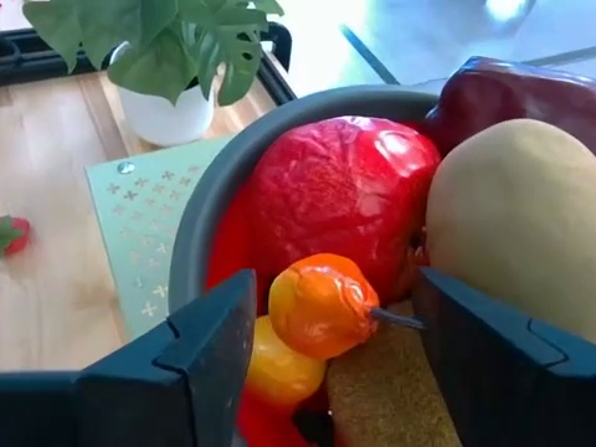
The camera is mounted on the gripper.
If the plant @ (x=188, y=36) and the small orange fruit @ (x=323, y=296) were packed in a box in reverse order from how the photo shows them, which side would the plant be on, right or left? right
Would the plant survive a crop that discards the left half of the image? no
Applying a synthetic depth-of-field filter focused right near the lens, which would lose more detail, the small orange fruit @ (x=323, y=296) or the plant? the plant
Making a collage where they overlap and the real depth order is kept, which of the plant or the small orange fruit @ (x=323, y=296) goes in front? the small orange fruit
